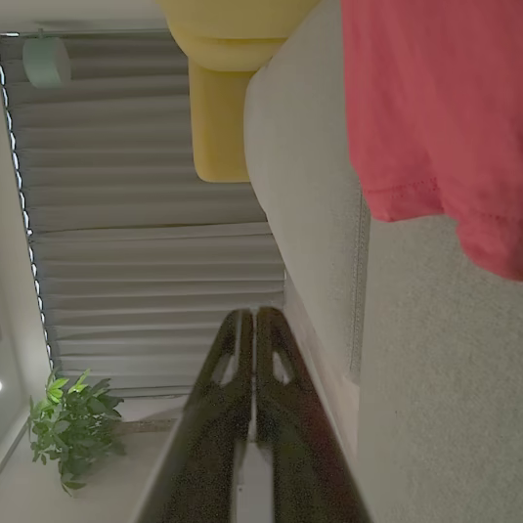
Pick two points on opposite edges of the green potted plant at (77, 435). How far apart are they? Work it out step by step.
Physical size: about 70.2 cm
Endpoints: (68, 380), (85, 477)
Apparent size = sqrt((85 - 68)^2 + (477 - 380)^2) = 98 px
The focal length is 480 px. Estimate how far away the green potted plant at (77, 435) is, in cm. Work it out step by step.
Distance = focal length * physical size / apparent size = 480 * 70.2 / 98 = 343.8 cm
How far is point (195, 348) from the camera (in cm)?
409.8
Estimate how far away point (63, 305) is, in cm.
397.9
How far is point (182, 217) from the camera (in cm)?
375.0
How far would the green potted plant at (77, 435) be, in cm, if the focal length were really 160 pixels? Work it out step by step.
Distance = focal length * physical size / apparent size = 160 * 70.2 / 98 = 114.6 cm
